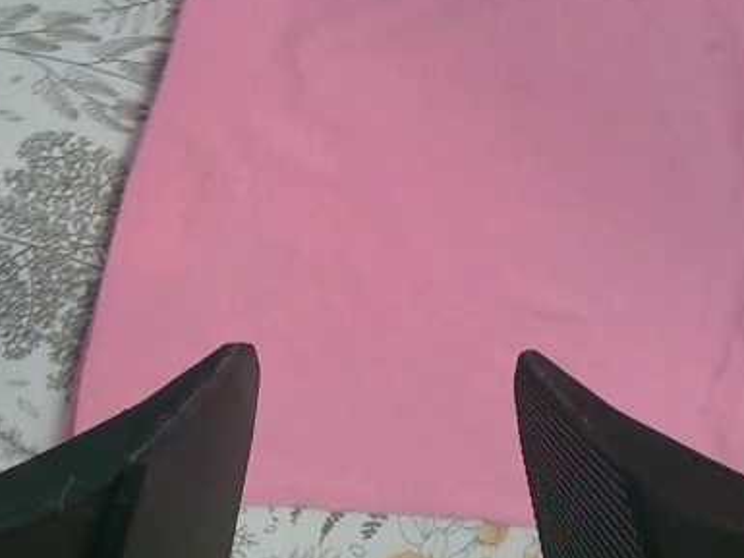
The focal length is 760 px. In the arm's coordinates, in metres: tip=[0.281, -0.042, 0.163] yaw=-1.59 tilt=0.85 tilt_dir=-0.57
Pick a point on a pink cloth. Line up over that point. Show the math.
Pink cloth: pixel (627, 89)
Spot straight below the gripper: (175, 258)
Gap right in the image ≈ 0.221 m
Gap up in the image ≈ 0.067 m
Image right, in the arm's axes = (cos(yaw), sin(yaw)) = (cos(-1.59), sin(-1.59)) = (-0.019, -1.000)
Image up, in the arm's axes = (-sin(yaw), cos(yaw)) = (1.000, -0.019)
Move = gap right × image right + gap up × image up = 0.221 × (-0.019, -1.000) + 0.067 × (1.000, -0.019) = (0.063, -0.222) m
Goal = tip + move = (0.281, -0.042) + (0.063, -0.222) = (0.344, -0.264) m
Distance to move = √(0.063² + (-0.222)²) = 0.231 m
Lined up before moving (within 0.02 m)? 0.231 ≥ 0.02, so no
